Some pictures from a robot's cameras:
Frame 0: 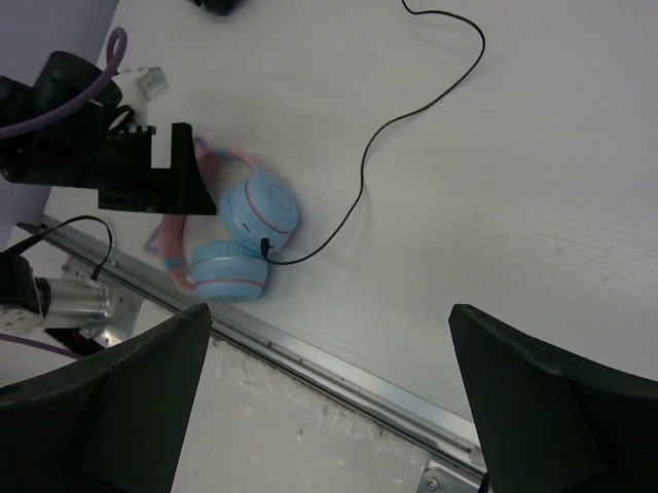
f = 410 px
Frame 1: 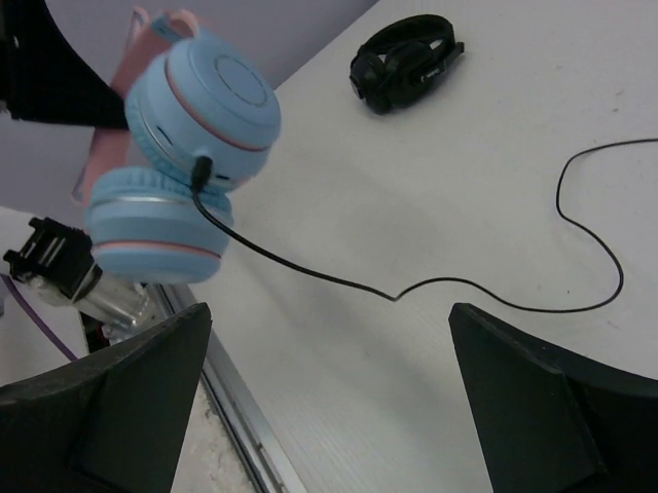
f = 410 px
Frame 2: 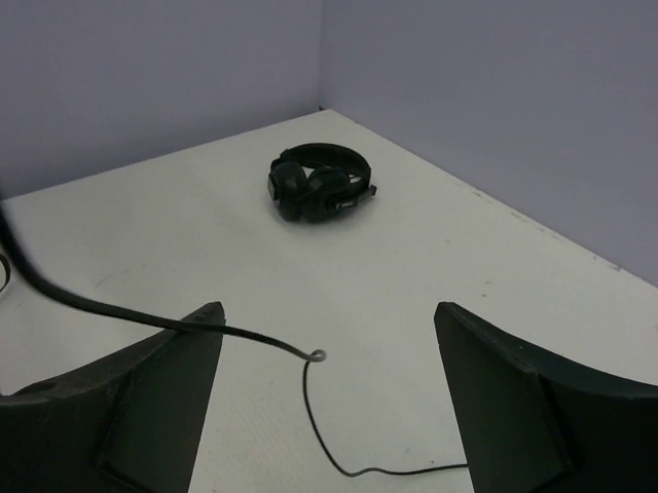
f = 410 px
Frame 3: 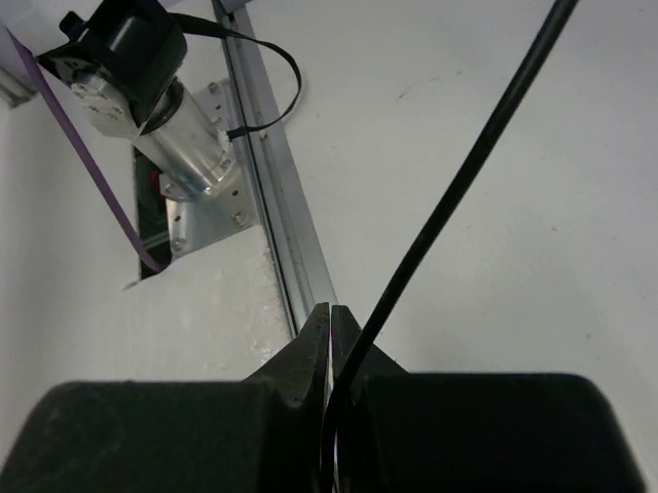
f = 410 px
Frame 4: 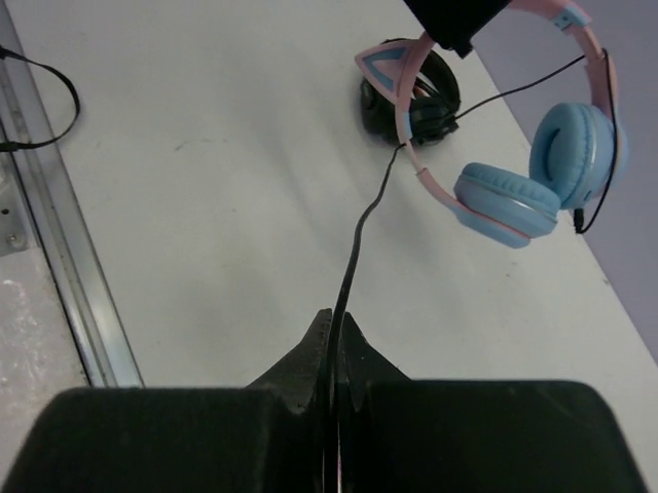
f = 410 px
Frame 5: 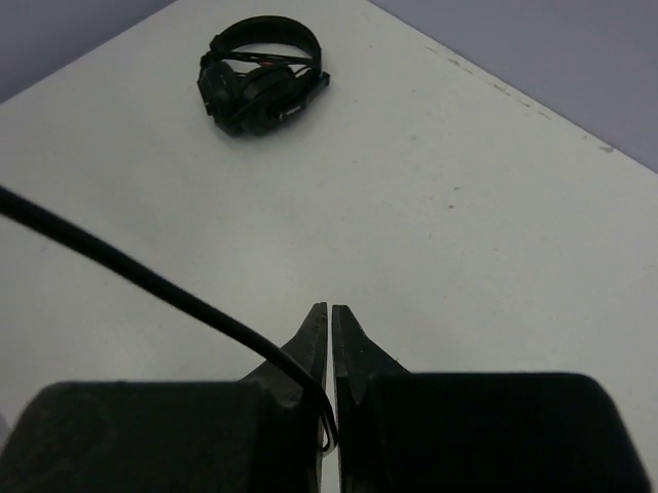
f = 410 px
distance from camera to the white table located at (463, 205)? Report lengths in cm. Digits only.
47.1
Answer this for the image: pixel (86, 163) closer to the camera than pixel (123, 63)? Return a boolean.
True
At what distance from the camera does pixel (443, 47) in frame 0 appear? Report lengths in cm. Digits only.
40.9
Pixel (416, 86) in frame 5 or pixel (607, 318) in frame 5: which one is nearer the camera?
pixel (607, 318) in frame 5
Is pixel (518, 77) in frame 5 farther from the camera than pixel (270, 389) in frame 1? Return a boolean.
True
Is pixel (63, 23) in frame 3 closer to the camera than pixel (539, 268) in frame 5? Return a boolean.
True
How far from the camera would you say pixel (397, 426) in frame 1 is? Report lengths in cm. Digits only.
33.7
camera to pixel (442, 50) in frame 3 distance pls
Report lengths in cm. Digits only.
38.1
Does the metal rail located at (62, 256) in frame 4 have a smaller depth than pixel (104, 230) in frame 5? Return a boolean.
True
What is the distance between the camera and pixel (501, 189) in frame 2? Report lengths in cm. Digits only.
67.4
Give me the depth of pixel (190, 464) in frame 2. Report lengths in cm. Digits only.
11.6
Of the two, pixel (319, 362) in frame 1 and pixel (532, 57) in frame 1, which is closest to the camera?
pixel (319, 362) in frame 1
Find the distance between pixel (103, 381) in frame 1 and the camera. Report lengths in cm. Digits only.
8.2
